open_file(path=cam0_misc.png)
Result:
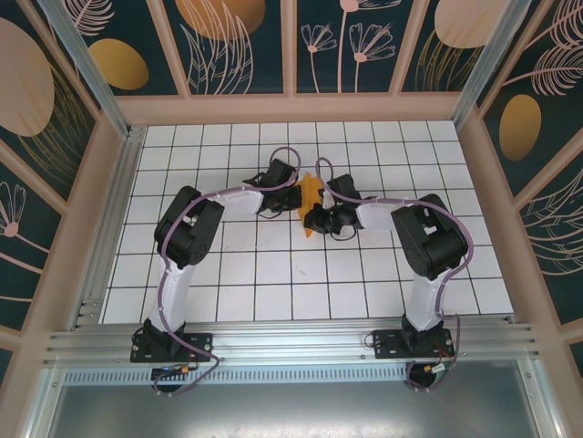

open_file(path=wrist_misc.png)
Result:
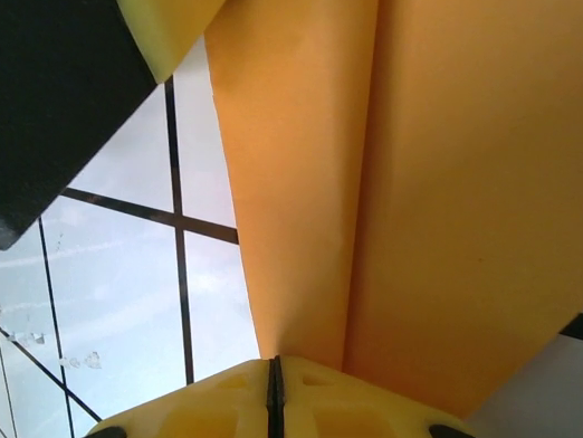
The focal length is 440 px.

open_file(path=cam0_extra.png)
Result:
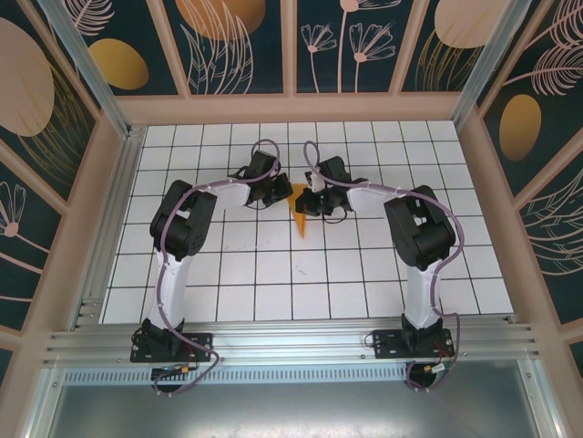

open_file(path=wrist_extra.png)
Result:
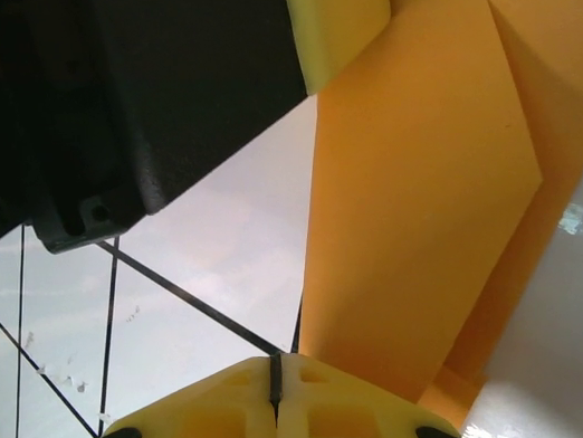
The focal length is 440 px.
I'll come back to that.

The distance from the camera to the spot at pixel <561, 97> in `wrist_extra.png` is 3.4 inches.
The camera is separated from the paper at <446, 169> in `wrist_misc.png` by 2.7 inches.
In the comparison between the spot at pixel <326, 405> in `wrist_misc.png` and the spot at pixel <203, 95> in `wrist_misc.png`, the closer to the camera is the spot at pixel <326, 405> in `wrist_misc.png`.
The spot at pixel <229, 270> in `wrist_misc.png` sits 4.4 inches from the camera.
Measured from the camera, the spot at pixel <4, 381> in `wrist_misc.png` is 11.0 inches away.
